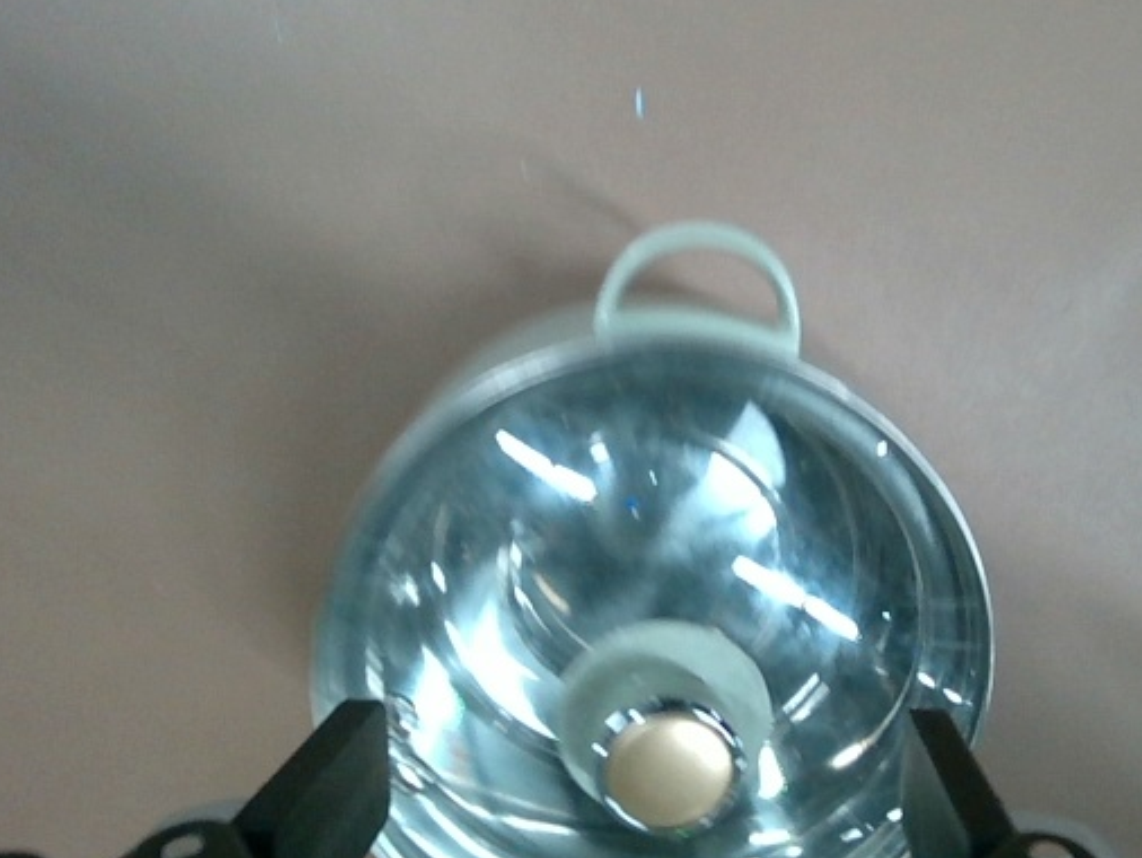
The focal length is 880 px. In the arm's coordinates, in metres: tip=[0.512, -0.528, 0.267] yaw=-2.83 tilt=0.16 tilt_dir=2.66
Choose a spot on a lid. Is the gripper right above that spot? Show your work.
Lid: pixel (657, 581)
Spot straight below the gripper: (621, 454)
Error right in the image ≈ 0.015 m
Error up in the image ≈ -0.065 m
Image right, in the arm's axes = (cos(yaw), sin(yaw)) = (cos(-2.83), sin(-2.83)) = (-0.952, -0.307)
Image up, in the arm's axes = (-sin(yaw), cos(yaw)) = (0.307, -0.952)
Move = error right × image right + error up × image up = 0.015 × (-0.952, -0.307) + (-0.065) × (0.307, -0.952) = (-0.034, 0.057) m
Goal = tip + move = (0.512, -0.528) + (-0.034, 0.057) = (0.478, -0.471) m
Length of the move = √((-0.034)² + 0.057²) = 0.066 m
Lined up (within 0.02 m)? 0.066 ≥ 0.02, so no
